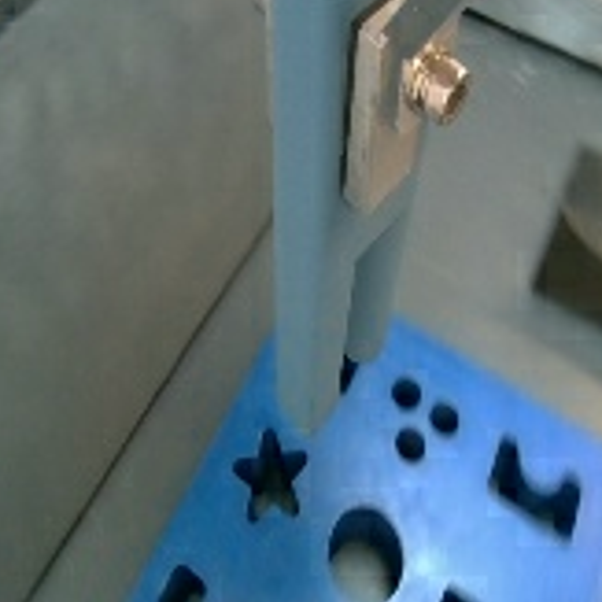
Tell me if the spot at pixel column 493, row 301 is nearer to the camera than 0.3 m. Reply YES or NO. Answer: NO
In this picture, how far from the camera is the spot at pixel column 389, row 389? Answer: approx. 0.379 m
